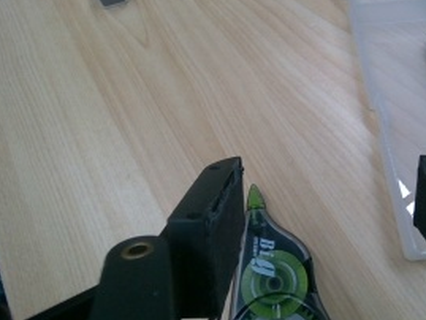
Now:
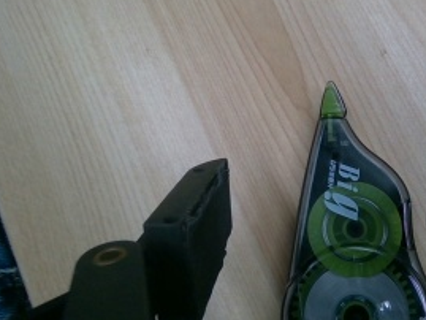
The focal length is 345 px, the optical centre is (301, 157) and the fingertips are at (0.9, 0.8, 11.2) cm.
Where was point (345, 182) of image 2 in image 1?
[265, 251]
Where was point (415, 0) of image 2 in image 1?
[310, 125]
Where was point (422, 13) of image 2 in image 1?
[315, 132]
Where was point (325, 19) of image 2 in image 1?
[250, 143]
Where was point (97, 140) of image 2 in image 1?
[89, 243]
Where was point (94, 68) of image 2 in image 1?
[89, 192]
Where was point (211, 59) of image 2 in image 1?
[173, 177]
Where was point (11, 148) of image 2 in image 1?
[24, 257]
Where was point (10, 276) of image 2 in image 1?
out of view
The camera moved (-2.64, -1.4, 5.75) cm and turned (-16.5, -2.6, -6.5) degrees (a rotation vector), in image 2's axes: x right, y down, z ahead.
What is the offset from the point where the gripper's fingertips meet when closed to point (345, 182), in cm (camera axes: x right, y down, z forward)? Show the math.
In image 1: (265, 251)
Lens distortion: small
With the camera's turn undone = (265, 251) rotated by (16.5, 2.6, 6.5) degrees = (277, 146)
Disparity in x = 277 − 345 = -68 px
Pixels from centre = 277 − 301 = -24 px
Depth = (focal length × move right − pixels from centre × move ahead) / disparity = (345 × (-2.64) − (-24) × 5.75) / (-68) = (-910.8 − (-138)) / (-68) = -772.8 / (-68) = 11.4 cm
Right of the camera = (x − centre x) × depth / focal length = (345 − 301) × 11.4 / 345 = 1.5 cm
Down from the camera = (y − centre y) × depth / focal length = (182 − 157) × 11.4 / 345 = 0.8 cm
Offset = (right, down, depth) − fingertips = (1.5, 0.8, 11.4) − (0.9, 0.8, 11.2) = (0.6, 0.0, 0.2) cm
Between the fingers? yes
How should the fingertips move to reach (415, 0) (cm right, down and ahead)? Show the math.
In image 1: (310, 125)
Lens distortion: small
With the camera's turn undone = (310, 125) rotated by (16.5, 2.6, 6.5) degrees = (337, 21)
Disparity in x = 337 − 415 = -78 px
Pixels from centre = 337 − 301 = 36 px
Depth = (focal length × move right − pixels from centre × move ahead) / disparity = (345 × (-2.64) − 36 × 5.75) / (-78) = (-910.8 − 207) / (-78) = -1117.8 / (-78) = 14.3 cm
Right of the camera = (x − centre x) × depth / focal length = (415 − 301) × 14.3 / 345 = 4.7 cm
Down from the camera = (y − centre y) × depth / focal length = (0 − 157) × 14.3 / 345 = -6.5 cm
Offset = (right, down, depth) − fingertips = (4.7, -6.5, 14.3) − (0.9, 0.8, 11.2) = (3.8, -7.3, 3.1) cm
Between the fingers? no
